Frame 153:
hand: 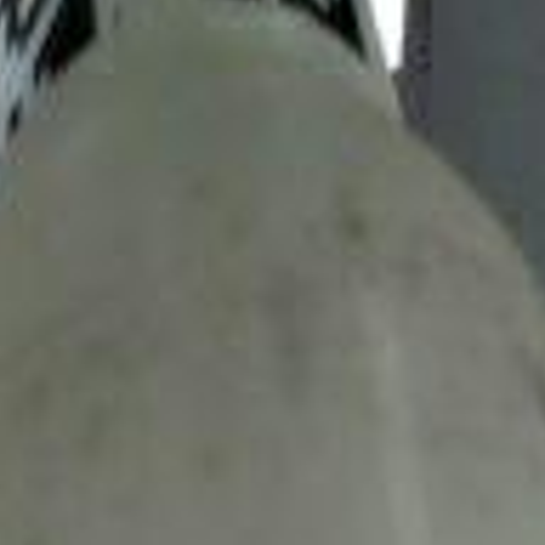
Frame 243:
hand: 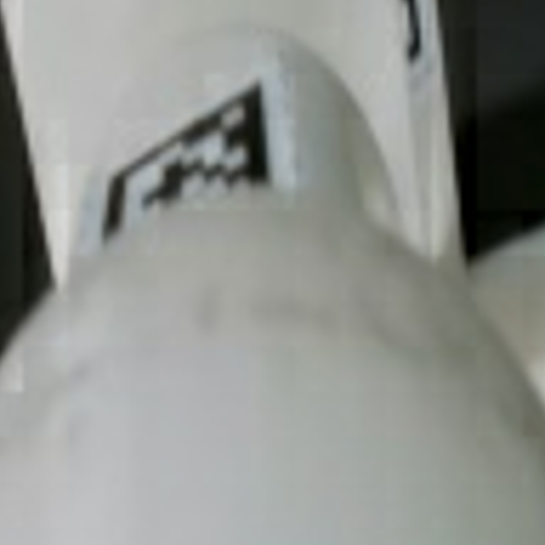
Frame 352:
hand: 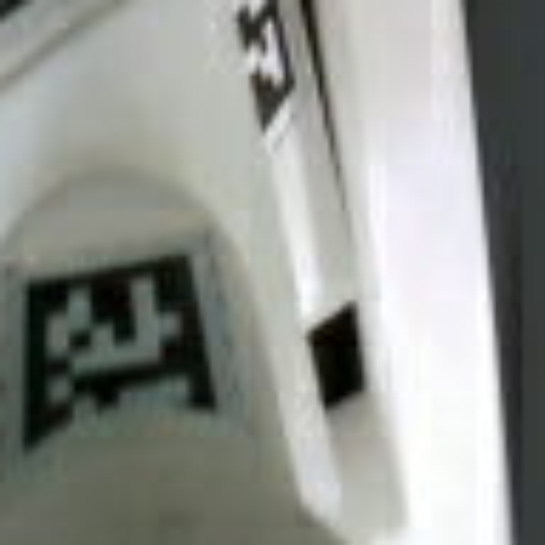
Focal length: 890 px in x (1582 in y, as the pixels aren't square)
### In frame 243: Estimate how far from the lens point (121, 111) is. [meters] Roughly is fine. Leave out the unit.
0.12

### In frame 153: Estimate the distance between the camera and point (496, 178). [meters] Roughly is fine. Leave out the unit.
0.30

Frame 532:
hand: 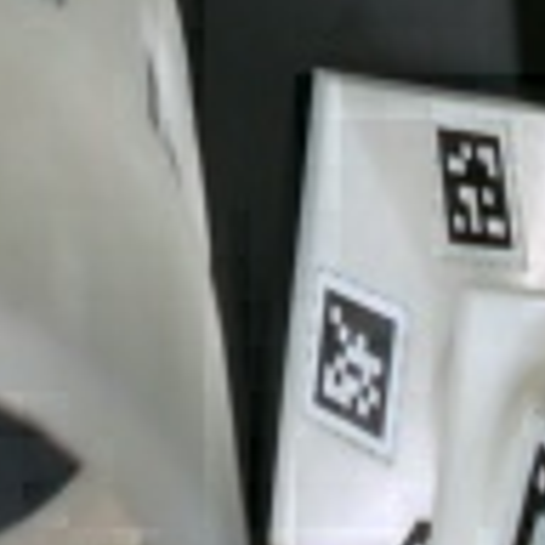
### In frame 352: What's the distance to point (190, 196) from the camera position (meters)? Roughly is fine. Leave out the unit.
0.13

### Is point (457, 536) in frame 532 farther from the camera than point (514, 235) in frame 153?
no

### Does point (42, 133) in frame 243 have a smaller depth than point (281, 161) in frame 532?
yes

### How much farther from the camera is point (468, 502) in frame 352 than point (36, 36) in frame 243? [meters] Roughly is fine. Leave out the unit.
0.06

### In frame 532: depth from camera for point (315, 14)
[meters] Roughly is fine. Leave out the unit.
0.26

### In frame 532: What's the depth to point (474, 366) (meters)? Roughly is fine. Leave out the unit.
0.24

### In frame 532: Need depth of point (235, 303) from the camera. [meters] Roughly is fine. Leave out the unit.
0.26

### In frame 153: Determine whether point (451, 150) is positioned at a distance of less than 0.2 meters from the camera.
no

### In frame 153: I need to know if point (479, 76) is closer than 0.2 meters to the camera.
no

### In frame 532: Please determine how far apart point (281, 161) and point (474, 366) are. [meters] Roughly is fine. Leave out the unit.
0.06

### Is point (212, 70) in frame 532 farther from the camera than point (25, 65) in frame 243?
yes

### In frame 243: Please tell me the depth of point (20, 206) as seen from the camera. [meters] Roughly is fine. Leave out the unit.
0.20

